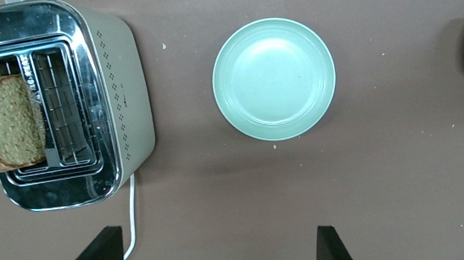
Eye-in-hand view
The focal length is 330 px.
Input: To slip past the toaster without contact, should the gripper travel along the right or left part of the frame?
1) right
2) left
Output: 1) right
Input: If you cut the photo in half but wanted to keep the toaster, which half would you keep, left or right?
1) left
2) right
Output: 1) left
